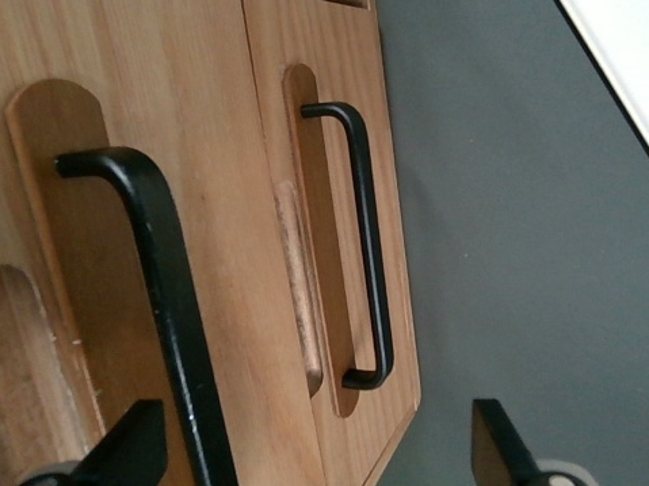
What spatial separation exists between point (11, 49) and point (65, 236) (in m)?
0.054

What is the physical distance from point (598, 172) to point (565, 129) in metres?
0.036

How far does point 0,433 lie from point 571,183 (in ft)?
1.117

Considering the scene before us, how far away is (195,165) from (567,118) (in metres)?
0.254

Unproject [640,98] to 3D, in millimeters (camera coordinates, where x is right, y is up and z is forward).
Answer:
(196, 90, 312)

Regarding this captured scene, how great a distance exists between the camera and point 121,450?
0.118 metres

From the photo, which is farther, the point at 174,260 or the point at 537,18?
the point at 537,18

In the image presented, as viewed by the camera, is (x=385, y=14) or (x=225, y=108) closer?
(x=225, y=108)

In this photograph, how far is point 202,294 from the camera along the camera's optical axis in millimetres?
212

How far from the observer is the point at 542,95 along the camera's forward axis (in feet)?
1.118

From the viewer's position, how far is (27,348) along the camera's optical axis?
157 mm

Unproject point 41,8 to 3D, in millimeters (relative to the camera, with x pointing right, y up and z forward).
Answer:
(-82, 68, 152)

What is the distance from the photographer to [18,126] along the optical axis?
144 millimetres

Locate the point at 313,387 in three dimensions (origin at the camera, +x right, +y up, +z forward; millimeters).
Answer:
(-6, -82, 296)

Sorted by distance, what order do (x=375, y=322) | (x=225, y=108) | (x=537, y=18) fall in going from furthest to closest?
(x=537, y=18), (x=375, y=322), (x=225, y=108)

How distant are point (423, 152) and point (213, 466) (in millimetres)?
290

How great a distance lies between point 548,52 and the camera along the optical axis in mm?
332

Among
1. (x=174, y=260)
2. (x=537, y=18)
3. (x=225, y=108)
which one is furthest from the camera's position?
(x=537, y=18)

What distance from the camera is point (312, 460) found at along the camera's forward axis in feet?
0.955

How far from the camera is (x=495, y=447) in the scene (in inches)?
4.42

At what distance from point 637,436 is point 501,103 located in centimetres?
26.7

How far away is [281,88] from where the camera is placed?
0.263 meters

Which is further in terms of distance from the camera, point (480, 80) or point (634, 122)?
point (480, 80)
